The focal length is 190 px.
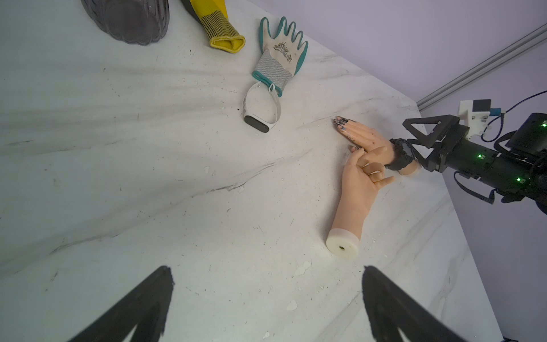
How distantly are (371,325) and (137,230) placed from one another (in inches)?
8.94

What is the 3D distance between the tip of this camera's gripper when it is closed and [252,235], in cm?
17.9

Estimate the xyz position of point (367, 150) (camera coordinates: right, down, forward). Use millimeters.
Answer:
(224, -38, 438)

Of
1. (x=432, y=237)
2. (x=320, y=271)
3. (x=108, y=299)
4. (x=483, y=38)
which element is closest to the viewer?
(x=108, y=299)

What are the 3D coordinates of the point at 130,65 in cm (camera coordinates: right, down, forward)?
(-19.5, -13.5, 27.0)

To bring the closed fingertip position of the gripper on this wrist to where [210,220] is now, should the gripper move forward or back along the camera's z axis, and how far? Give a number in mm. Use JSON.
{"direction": "forward", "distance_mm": 155}

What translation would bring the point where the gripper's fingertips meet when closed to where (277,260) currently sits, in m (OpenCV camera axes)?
(0.012, 0.072, 0.179)

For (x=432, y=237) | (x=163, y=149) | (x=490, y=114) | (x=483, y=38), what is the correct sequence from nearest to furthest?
(x=163, y=149) → (x=490, y=114) → (x=432, y=237) → (x=483, y=38)

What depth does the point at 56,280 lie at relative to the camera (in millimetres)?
172

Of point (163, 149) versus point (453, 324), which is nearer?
point (163, 149)

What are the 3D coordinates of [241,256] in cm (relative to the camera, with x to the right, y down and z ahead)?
(-3.6, 10.8, 25.3)

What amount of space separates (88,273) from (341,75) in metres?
0.624

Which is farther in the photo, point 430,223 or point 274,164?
point 430,223

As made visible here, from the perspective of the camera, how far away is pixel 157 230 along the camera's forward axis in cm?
21.9

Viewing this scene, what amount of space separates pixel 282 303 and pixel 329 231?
5.29 inches

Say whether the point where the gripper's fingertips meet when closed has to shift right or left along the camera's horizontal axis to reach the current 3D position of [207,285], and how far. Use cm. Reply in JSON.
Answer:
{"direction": "left", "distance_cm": 7.3}

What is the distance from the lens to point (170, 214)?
9.08 inches

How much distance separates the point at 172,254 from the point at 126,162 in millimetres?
115

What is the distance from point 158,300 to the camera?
84 mm

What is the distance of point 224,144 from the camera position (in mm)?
297

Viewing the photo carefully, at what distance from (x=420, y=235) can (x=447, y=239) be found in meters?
0.131

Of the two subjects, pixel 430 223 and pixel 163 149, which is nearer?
pixel 163 149

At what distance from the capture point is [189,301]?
0.211 meters

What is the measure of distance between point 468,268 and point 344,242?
0.503 metres

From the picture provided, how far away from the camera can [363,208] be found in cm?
33.9

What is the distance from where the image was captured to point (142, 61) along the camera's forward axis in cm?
28.0

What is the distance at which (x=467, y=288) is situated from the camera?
483 millimetres
